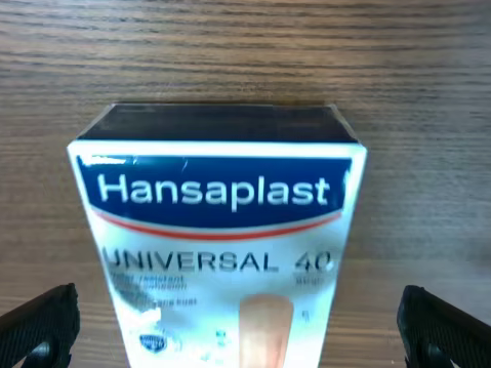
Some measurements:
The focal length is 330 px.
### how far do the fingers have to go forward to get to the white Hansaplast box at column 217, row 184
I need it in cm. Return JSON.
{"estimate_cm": 1.1}

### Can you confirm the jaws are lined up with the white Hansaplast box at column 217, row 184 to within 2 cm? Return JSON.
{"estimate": false}

